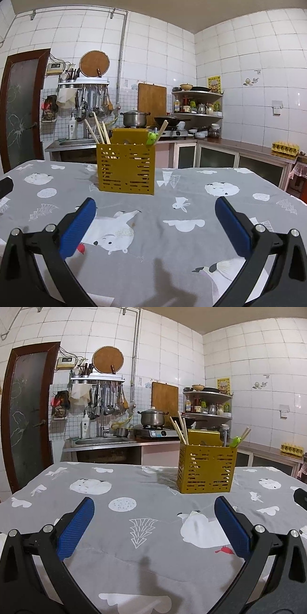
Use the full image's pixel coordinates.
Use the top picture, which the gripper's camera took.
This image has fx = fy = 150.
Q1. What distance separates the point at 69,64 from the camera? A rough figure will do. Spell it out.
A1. one hundred twenty-four centimetres

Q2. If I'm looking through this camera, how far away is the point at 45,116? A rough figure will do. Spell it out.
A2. one hundred thirteen centimetres

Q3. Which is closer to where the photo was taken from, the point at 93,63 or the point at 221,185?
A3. the point at 221,185

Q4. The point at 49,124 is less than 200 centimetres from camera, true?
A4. yes

